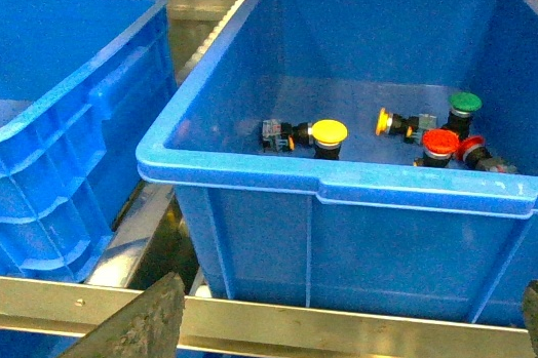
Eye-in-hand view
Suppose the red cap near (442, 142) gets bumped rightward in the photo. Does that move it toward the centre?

no

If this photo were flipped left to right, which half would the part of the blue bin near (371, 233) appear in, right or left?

left

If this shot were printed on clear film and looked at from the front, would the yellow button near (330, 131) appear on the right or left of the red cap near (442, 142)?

left

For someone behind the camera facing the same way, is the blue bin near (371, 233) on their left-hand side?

no

